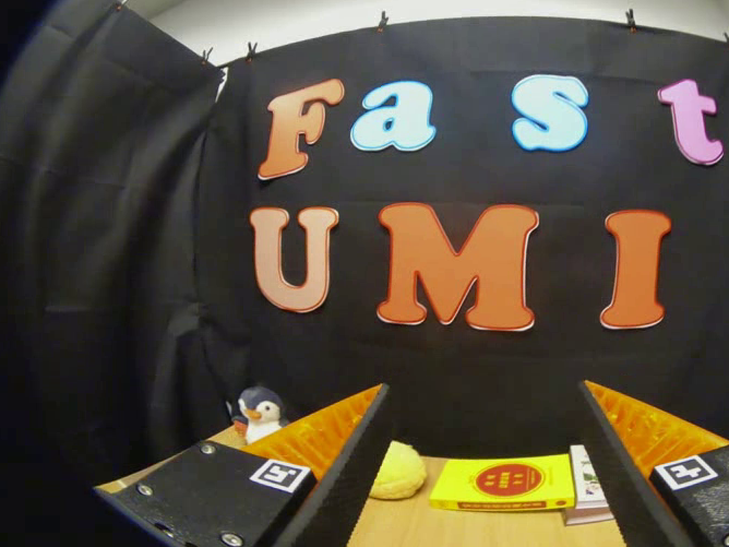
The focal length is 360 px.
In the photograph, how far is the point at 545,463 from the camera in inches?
22.31

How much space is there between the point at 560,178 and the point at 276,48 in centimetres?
122.6

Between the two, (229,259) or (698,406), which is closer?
(698,406)

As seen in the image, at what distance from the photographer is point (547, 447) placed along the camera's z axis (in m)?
0.715

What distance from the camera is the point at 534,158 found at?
29.04 inches

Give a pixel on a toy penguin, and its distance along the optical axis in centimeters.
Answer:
(259, 413), 71.7 centimeters

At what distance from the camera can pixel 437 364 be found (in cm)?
83.7

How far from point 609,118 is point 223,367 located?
1433mm

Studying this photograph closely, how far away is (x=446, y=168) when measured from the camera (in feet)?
2.711

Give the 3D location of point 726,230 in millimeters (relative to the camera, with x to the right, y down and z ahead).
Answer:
(863, -101, 535)

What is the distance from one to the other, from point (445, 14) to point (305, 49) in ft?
1.858

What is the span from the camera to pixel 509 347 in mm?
764

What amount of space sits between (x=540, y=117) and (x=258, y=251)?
0.901 meters

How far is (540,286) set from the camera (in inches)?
28.93

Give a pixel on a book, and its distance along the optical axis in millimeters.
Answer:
[587,488], 440 millimeters

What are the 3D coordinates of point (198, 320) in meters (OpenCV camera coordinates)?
(-0.572, 0.183, 1.103)

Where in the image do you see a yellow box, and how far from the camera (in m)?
(503, 483), 0.542 m

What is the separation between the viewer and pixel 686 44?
526 mm

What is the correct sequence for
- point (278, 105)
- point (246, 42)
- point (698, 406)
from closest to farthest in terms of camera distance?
point (698, 406)
point (278, 105)
point (246, 42)

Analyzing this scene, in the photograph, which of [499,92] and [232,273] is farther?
[232,273]
